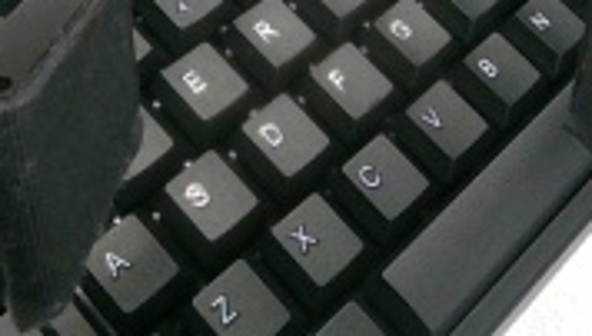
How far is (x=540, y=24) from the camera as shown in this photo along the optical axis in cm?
16.0

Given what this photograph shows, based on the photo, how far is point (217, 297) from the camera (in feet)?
0.43

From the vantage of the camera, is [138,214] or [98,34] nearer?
[98,34]

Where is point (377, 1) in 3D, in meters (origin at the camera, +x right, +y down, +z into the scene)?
(0.019, -0.038, 0.160)

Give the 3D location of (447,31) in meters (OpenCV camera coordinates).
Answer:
(0.035, -0.032, 0.164)

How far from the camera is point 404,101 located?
0.509 ft

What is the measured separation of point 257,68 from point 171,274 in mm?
46

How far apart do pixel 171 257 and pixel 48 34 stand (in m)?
0.06

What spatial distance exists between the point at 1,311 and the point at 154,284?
2.6 centimetres

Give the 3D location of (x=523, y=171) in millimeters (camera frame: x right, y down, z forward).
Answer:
(47, 0, 149)

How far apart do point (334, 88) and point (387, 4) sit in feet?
0.09

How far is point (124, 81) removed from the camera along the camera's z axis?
0.338ft

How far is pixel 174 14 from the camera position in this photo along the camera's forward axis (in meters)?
0.15

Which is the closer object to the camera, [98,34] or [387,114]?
[98,34]

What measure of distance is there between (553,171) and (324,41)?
0.06 m

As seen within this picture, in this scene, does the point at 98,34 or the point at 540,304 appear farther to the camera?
the point at 540,304

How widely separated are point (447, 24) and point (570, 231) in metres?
0.05

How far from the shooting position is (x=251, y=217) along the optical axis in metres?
0.14

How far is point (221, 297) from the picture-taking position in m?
0.13

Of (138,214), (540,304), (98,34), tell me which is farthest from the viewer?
(540,304)

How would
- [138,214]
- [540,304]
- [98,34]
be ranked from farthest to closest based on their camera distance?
[540,304] > [138,214] > [98,34]

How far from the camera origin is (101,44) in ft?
0.31

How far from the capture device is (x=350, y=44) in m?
0.15
